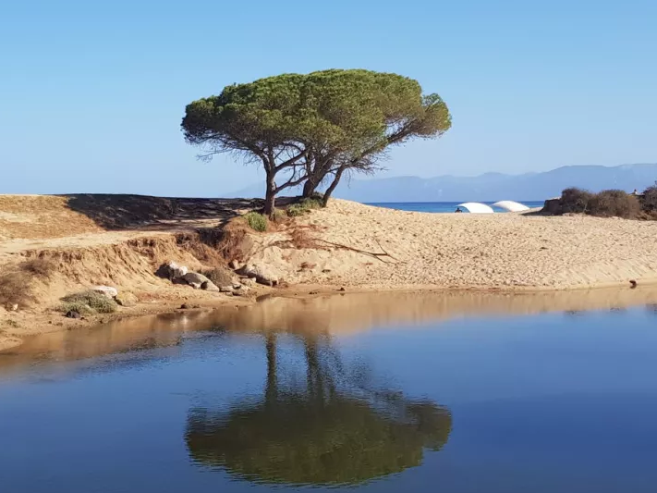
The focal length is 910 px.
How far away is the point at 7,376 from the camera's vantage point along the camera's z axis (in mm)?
20432

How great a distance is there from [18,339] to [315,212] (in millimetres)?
22277

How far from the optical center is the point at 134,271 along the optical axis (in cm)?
3374

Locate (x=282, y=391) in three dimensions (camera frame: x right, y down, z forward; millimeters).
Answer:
(-1005, 3078, 19461)

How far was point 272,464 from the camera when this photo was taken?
14269mm

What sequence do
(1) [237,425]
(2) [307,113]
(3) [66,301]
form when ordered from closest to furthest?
(1) [237,425] < (3) [66,301] < (2) [307,113]

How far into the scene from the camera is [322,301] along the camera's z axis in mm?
34647

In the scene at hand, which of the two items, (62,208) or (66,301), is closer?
(66,301)

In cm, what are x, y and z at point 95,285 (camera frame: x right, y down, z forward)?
(-805, 134, 3114)

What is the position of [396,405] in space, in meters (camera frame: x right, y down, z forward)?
(1.33, 3.14, 18.27)

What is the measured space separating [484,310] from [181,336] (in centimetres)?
1164

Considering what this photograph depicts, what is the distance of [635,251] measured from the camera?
43.8 m

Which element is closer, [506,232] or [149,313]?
[149,313]

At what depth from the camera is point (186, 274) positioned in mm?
35030

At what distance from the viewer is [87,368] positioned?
21.5m

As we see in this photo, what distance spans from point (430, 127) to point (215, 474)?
123 ft

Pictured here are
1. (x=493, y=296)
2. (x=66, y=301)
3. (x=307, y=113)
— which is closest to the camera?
(x=66, y=301)

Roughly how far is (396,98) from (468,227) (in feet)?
24.9

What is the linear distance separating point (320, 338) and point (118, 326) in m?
6.40

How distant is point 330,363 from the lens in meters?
22.5

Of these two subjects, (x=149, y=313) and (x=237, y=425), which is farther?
(x=149, y=313)

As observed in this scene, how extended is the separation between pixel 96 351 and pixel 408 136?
28947 millimetres

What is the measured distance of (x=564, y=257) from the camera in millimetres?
41839
